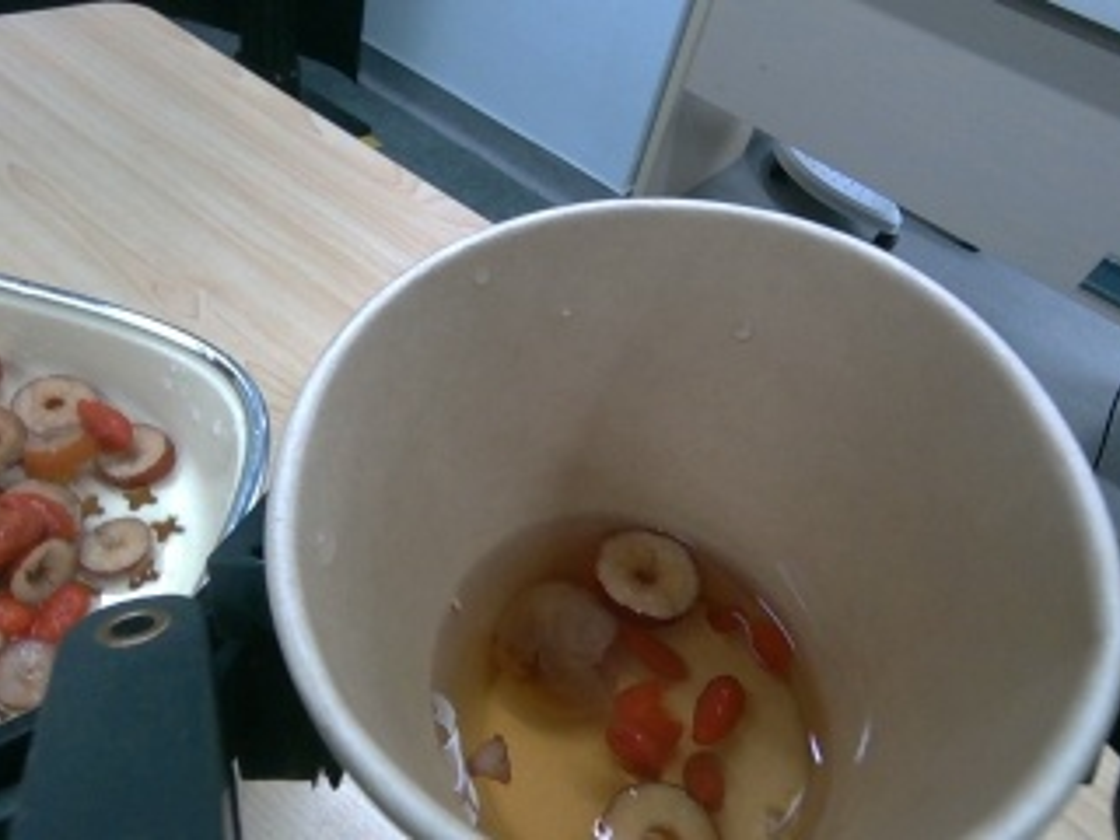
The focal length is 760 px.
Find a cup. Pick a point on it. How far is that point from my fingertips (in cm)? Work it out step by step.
Where the fingertips would meet: at (628, 478), depth ≈ 11.2 cm
Cup: at (705, 351), depth ≈ 11.3 cm
Ahead = object depth - fingertip depth = 11.3 - 11.2 = 0.1 cm
Right of the fingertips ≈ 1.2 cm
Down from the fingertips ≈ -1.9 cm
Straight-line distance = √(ahead² + right² + down²) = √(0.1² + 1.2² + (-1.9)²) = 2.2 cm
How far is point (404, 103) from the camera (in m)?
1.79
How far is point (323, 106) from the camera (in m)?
1.68
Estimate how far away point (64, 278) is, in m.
0.36
